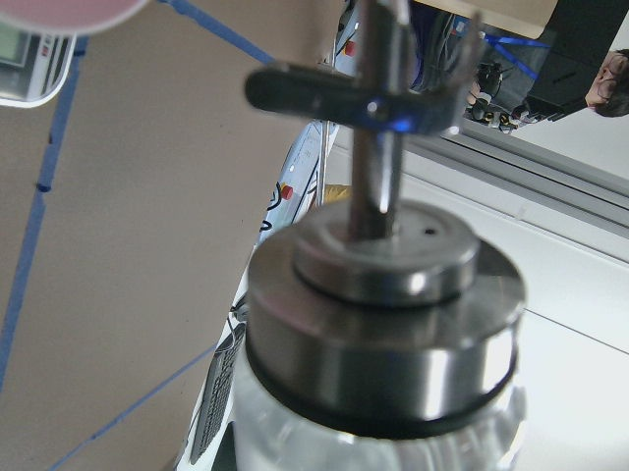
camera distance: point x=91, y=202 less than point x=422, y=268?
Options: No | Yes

No

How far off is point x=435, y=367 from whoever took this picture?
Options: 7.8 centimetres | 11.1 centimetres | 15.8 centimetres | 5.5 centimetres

15.8 centimetres

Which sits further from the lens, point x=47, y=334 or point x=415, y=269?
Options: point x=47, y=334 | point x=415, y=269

point x=47, y=334

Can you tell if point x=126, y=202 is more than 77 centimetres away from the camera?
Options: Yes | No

No

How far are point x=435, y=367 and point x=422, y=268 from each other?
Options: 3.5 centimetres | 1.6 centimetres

3.5 centimetres

